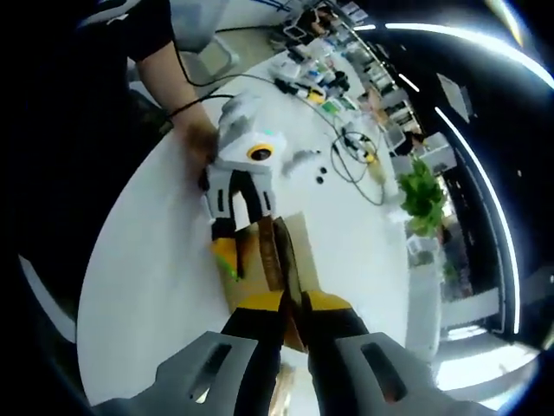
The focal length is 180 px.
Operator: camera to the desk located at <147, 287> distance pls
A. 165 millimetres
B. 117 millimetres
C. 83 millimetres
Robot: A. 165 millimetres
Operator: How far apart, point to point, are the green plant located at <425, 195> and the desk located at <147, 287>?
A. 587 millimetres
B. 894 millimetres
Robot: B. 894 millimetres
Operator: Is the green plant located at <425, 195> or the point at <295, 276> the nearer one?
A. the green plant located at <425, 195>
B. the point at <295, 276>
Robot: B. the point at <295, 276>
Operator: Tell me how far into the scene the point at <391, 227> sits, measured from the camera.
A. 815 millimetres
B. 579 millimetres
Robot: A. 815 millimetres
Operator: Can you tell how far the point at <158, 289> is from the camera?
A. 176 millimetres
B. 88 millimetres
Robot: A. 176 millimetres
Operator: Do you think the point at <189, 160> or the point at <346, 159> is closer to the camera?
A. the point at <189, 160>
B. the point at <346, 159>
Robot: A. the point at <189, 160>
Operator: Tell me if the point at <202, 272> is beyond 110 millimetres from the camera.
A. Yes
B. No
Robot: A. Yes
